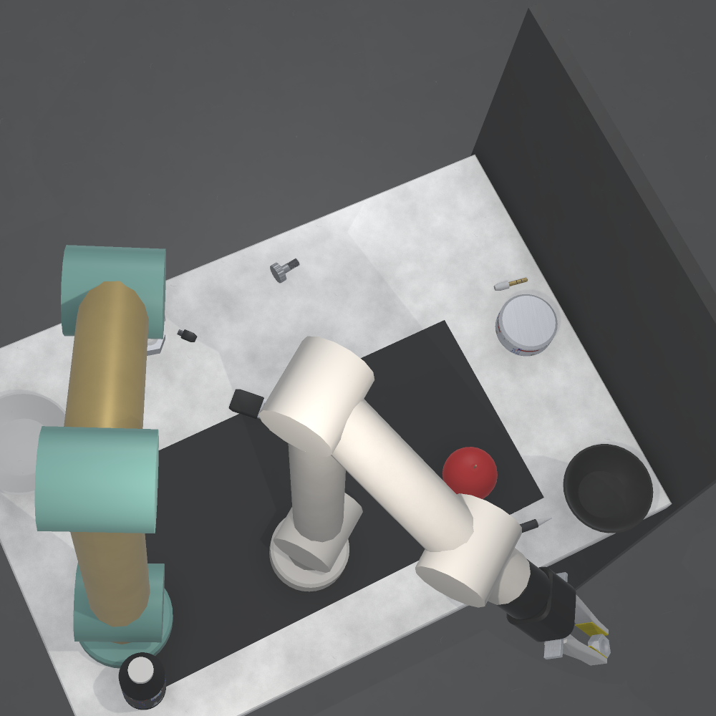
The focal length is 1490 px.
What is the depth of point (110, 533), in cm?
140.4
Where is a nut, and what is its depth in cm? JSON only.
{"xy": [600, 644], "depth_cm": 169.3}
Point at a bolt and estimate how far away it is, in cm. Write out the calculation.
Location: (282, 270)
Opposite edges: (273, 275), (298, 260)
Span in pixels = √((298 − 273)² + (275 − 260)²) = 29 px
True span ≈ 4.4 cm
Distance = focal length × true span / span in pixels = 1490 × 4.4 / 29 = 226.1 cm
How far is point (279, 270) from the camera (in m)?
2.11
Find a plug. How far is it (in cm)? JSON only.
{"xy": [247, 404], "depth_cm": 206.3}
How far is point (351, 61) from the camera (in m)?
3.09
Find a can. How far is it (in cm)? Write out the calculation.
Location: (526, 325)
Opposite edges: (512, 352), (539, 298)
Span in pixels = √((539 − 512)² + (352 − 298)²) = 60 px
True span ≈ 8.8 cm
Distance = focal length × true span / span in pixels = 1490 × 8.8 / 60 = 218.5 cm
